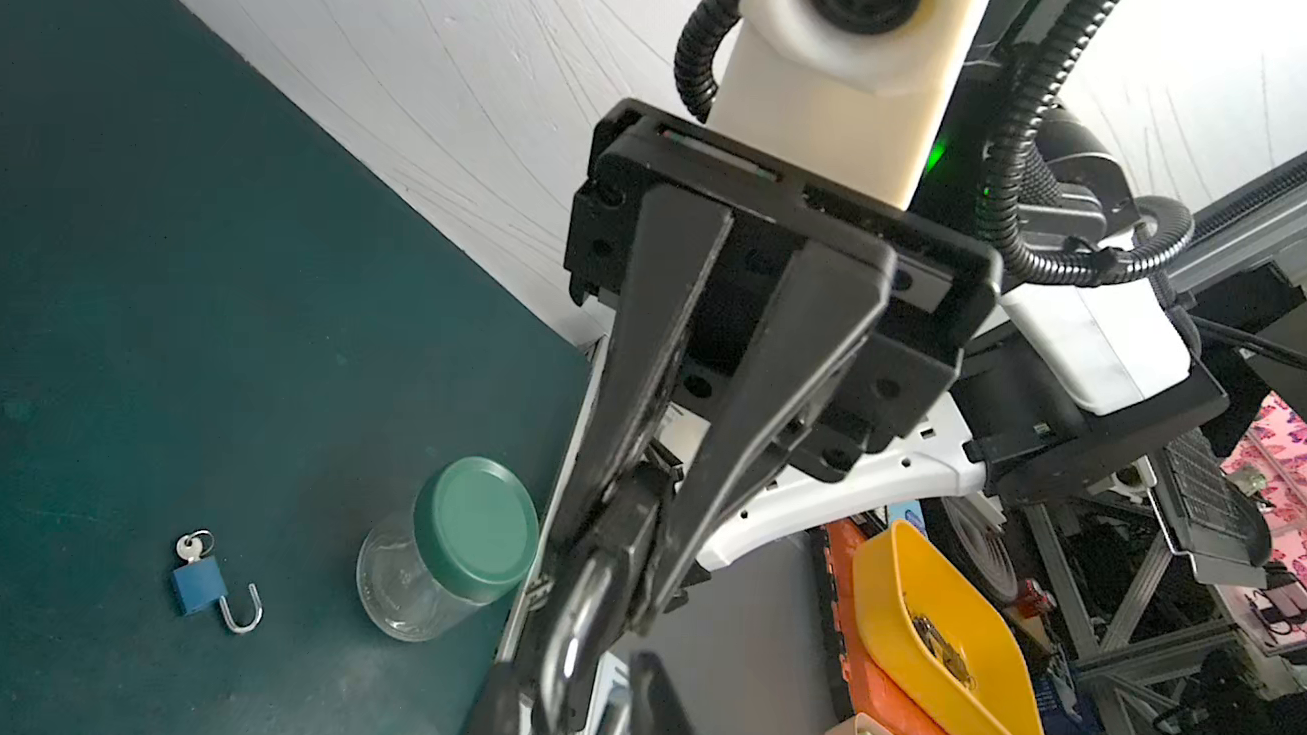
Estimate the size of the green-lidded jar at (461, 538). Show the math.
Physical size ≈ 13.5 cm
Endpoints: (361, 599), (529, 497)
Size in pixels = sqrt((529 - 361)^2 + (599 - 497)^2) = 197 px
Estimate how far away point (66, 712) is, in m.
0.336
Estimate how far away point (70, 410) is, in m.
0.407
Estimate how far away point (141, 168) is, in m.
0.527
